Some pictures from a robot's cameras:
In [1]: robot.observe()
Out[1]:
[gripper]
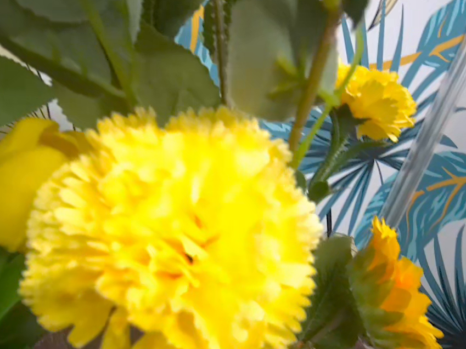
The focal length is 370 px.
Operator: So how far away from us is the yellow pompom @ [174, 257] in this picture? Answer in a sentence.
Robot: The image puts the yellow pompom @ [174, 257] at a depth of 76 mm.
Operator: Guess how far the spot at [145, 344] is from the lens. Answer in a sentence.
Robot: The z-distance from the camera to the spot at [145, 344] is 76 mm.
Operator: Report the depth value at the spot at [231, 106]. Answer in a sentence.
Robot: The z-distance from the camera to the spot at [231, 106] is 96 mm.
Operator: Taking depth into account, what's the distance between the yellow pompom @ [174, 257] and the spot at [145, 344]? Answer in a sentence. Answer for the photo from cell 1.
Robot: The Euclidean distance from the yellow pompom @ [174, 257] to the spot at [145, 344] measures 19 mm.
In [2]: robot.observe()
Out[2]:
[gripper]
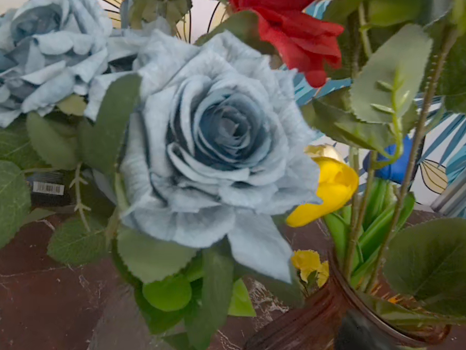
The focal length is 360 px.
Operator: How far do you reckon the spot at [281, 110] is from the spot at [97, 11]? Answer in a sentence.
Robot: The straight-line distance between the spot at [281, 110] and the spot at [97, 11] is 95 mm.
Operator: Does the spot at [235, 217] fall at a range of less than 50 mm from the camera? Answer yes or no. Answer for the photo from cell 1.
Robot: no
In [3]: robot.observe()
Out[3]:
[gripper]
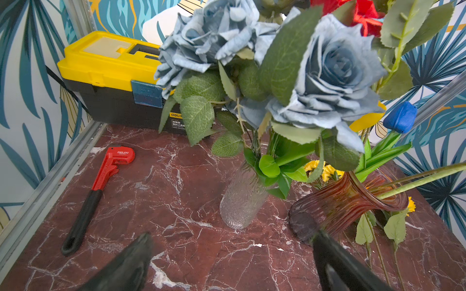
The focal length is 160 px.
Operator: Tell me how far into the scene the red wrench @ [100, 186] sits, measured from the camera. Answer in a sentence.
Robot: Along the camera's viewing axis, the red wrench @ [100, 186] is 345 mm out.
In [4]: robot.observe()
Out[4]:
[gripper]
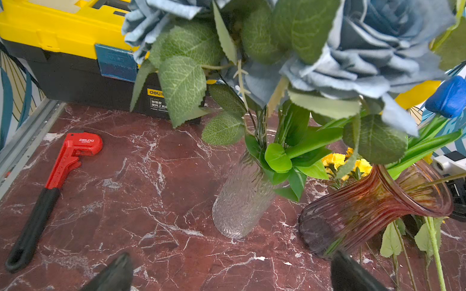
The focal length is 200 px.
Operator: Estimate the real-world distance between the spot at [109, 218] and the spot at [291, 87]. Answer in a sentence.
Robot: The distance separating the spot at [109, 218] and the spot at [291, 87] is roughly 355 mm.
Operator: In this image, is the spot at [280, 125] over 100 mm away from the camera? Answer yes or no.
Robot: yes
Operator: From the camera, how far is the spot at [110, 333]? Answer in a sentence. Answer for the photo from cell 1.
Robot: The spot at [110, 333] appears at a camera distance of 79 mm.
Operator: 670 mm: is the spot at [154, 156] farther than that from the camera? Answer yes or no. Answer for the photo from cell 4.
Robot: no
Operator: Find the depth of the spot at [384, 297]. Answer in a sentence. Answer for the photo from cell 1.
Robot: The camera is separated from the spot at [384, 297] by 190 mm.
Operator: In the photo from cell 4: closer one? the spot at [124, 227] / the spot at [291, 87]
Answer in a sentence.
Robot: Between the spot at [124, 227] and the spot at [291, 87], the one closer to the camera is the spot at [291, 87].
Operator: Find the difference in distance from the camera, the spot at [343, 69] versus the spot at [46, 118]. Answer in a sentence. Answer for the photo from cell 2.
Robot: The distance from the camera to the spot at [343, 69] minus the distance to the spot at [46, 118] comes out to 44 mm.
